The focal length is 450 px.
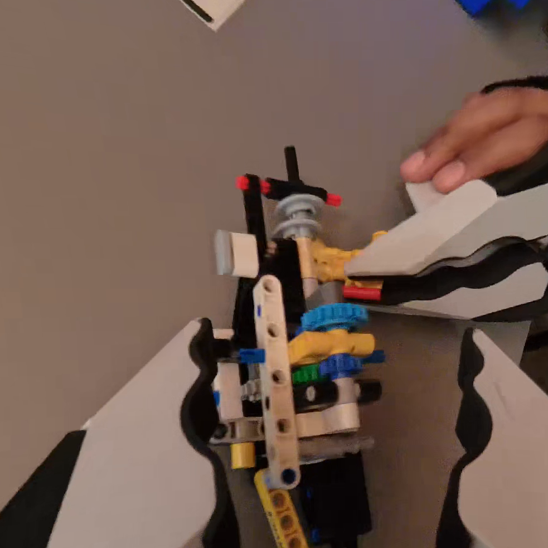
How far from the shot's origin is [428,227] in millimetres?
175

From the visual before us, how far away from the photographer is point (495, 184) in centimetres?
17.2

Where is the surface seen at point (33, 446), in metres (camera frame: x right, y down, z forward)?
(-0.075, 0.056, 0.148)

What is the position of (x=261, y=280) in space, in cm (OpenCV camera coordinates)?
(-0.3, 0.4, 15.8)

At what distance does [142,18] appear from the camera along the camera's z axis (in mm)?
235

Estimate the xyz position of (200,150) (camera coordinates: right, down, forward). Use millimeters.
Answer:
(-28, -50, 219)

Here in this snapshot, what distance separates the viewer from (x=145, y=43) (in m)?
0.231

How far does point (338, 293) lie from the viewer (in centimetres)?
15.2

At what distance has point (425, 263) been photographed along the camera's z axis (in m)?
0.176

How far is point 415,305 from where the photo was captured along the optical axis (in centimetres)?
18.7

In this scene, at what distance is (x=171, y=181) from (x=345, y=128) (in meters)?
0.105

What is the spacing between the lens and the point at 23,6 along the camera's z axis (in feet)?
0.703

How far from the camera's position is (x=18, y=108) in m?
0.196
